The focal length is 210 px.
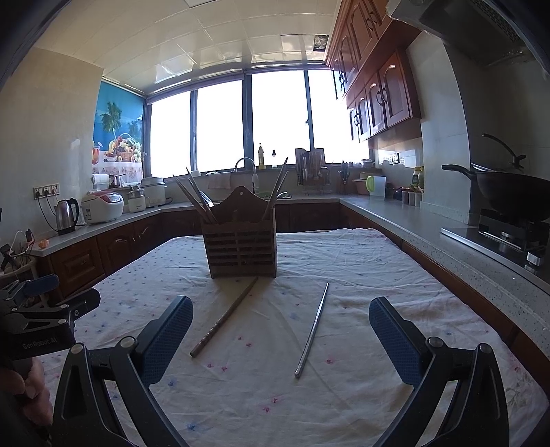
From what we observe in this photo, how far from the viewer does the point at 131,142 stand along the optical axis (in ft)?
5.987

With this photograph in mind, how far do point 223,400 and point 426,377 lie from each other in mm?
185

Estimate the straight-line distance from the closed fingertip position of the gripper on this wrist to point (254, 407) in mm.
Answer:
125

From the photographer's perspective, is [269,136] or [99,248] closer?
[99,248]

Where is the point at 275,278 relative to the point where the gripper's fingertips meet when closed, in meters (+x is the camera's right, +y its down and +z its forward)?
(-0.009, 0.049, 0.290)

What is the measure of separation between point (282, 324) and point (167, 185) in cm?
231.5

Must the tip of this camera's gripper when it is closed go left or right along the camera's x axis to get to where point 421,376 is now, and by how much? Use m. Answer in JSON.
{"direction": "right", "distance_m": 0.049}

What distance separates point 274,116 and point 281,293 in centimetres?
214.4

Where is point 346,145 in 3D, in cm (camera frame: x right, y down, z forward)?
(69.6, -94.1, 197.8)

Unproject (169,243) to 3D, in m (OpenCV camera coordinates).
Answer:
(-0.405, 0.029, 0.706)

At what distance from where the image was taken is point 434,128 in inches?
25.78

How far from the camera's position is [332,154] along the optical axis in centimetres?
204.5

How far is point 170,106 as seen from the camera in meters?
2.005

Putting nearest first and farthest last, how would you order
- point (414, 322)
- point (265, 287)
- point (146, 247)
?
point (414, 322) < point (265, 287) < point (146, 247)

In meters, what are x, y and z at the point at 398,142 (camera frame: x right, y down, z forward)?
(0.973, -0.762, 1.412)

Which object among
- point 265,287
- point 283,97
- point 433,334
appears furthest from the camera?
point 283,97

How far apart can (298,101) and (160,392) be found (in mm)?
2435

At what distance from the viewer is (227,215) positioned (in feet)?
1.490

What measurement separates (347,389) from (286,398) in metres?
0.060

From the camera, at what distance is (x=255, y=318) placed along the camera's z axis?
11.49 inches

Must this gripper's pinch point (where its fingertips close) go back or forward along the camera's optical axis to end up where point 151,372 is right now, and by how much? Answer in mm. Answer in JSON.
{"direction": "back", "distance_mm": 72}

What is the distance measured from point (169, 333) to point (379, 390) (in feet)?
0.636

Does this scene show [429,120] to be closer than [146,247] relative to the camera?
Yes

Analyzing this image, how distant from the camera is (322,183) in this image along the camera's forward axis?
177.6cm

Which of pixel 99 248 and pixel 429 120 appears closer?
pixel 429 120

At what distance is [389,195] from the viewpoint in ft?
4.833

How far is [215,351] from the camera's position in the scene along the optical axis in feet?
0.726
